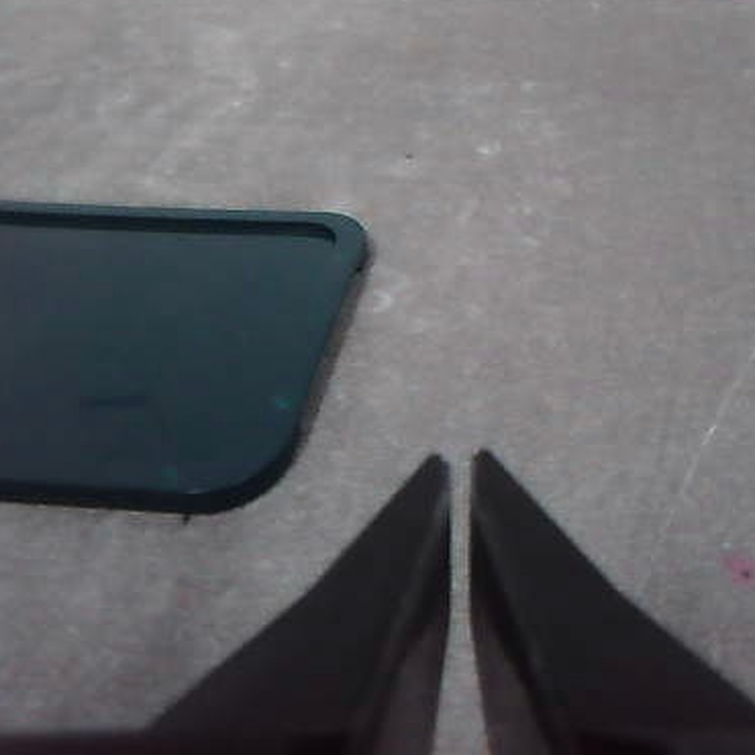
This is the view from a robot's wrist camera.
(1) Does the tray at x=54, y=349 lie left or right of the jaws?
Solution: For alignment with the tray at x=54, y=349, the direction of travel is left.
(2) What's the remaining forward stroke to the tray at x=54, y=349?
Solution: Looking down the gripper's axis, the fingertips are behind the tray at x=54, y=349 by 7.7 inches.
